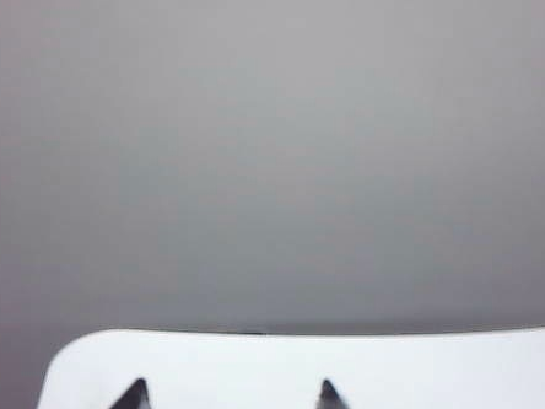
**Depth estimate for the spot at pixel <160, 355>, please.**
48.3 cm.

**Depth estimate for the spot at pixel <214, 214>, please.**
79.7 cm.

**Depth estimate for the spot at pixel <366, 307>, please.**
91.9 cm.

